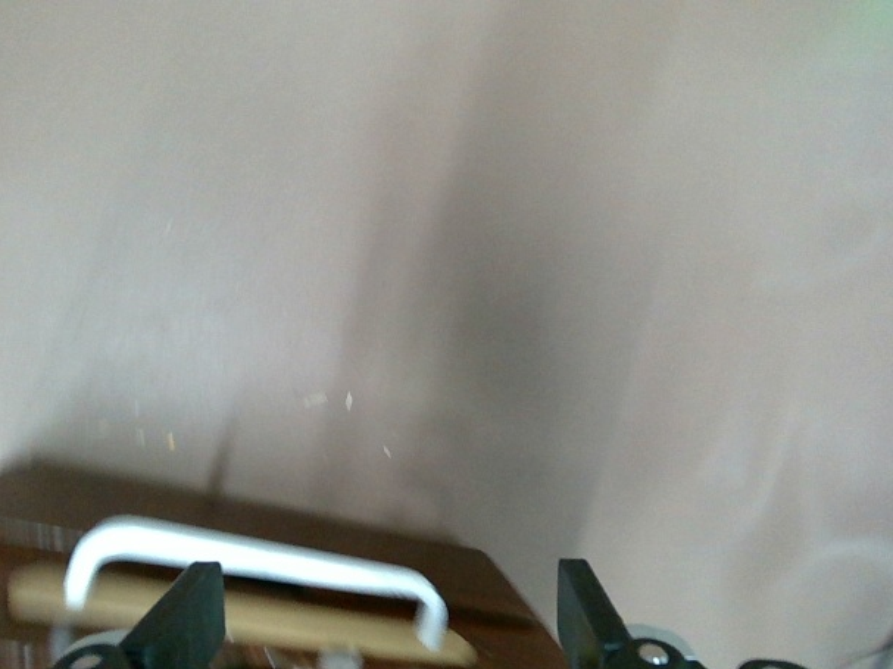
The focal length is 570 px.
> What depth does the camera see the white handle at?
0.249 m
> Which direction, left or right, aligns the end effector with the white handle?
left
